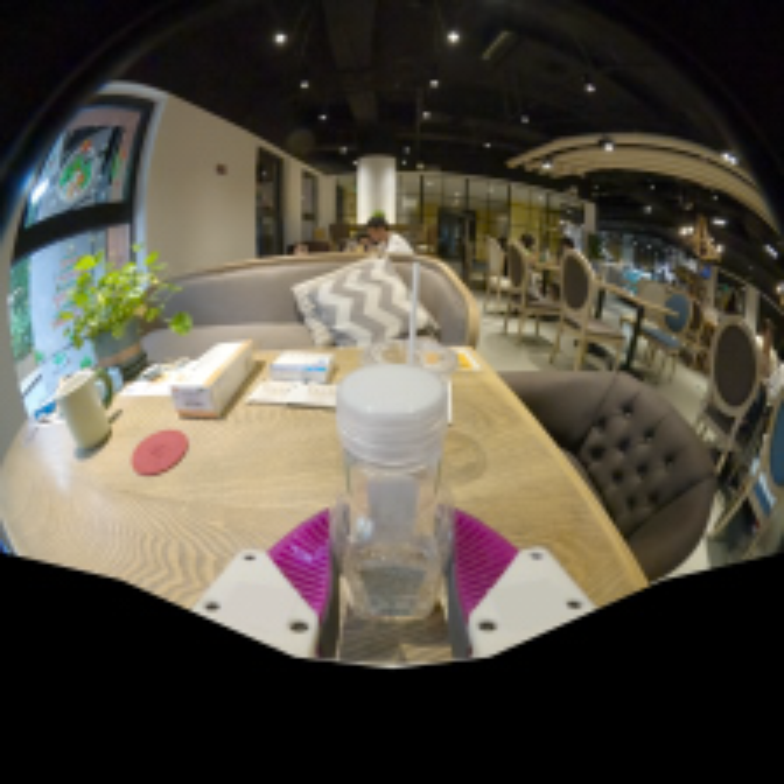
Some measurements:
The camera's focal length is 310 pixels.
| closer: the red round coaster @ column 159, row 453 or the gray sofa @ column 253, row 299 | the red round coaster |
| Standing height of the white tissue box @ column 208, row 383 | 2 inches |
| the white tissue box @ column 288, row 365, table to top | 1 inch |
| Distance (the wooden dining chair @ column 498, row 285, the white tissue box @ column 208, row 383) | 137 inches |
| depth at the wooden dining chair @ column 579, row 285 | 71 inches |
